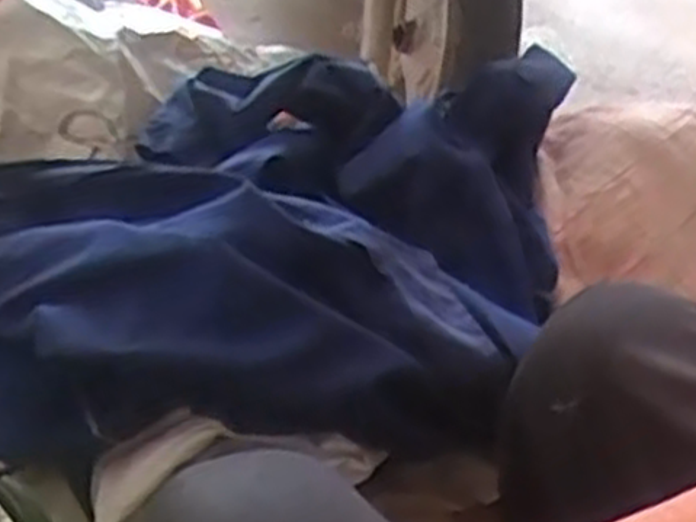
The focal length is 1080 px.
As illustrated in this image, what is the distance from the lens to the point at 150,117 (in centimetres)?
89.2

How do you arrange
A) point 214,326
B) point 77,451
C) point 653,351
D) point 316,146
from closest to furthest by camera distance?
1. point 653,351
2. point 214,326
3. point 77,451
4. point 316,146

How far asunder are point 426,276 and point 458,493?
0.211m

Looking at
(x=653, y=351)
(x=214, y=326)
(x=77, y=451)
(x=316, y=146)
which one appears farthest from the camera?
(x=316, y=146)

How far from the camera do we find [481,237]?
87.0 cm

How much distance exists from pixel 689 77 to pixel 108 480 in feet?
3.685

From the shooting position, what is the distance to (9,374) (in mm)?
748

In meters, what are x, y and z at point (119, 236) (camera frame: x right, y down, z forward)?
(-0.152, -0.016, 0.733)

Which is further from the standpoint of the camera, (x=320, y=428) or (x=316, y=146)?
(x=316, y=146)

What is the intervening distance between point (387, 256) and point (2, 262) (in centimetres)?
26.6

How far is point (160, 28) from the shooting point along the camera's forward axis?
981mm

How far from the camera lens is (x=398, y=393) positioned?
71.5cm

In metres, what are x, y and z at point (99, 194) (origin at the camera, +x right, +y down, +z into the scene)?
(-0.173, -0.047, 0.767)

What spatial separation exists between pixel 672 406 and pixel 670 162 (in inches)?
20.44

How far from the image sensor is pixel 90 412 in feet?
2.440

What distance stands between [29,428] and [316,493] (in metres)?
0.419

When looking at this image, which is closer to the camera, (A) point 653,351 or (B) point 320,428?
(A) point 653,351

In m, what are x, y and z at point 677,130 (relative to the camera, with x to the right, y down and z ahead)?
(0.301, -0.119, 0.968)

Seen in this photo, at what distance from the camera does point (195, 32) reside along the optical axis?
3.268ft

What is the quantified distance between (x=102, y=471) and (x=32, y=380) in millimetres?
81

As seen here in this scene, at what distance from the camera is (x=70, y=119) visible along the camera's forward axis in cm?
86.7

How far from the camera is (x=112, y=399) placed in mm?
730

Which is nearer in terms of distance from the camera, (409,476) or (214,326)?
(214,326)
